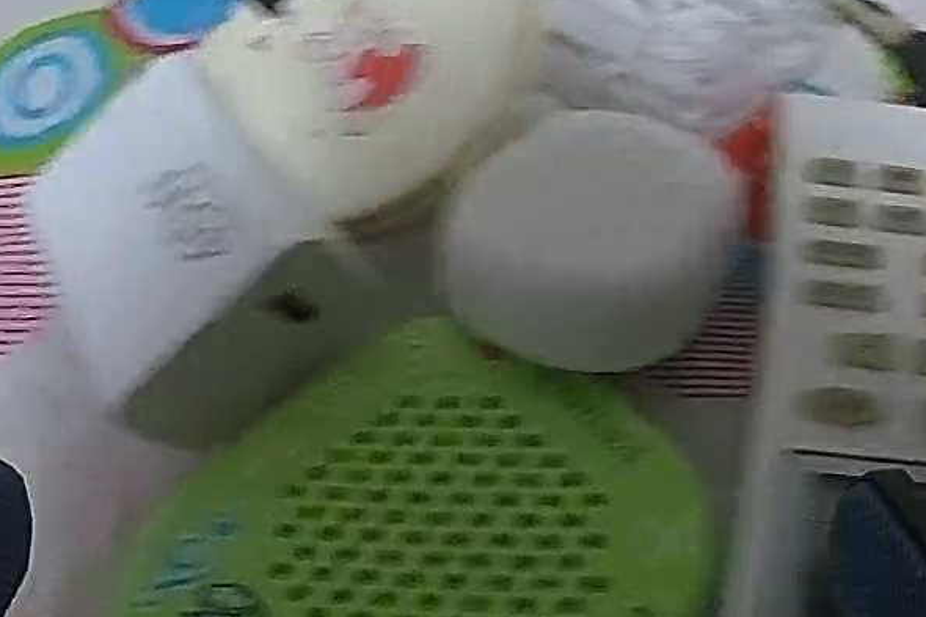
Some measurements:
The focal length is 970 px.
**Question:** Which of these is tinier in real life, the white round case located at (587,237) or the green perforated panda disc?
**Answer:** white round case

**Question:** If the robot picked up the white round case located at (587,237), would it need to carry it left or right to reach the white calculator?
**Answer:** right

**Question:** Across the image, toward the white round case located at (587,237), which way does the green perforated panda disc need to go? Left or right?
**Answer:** right

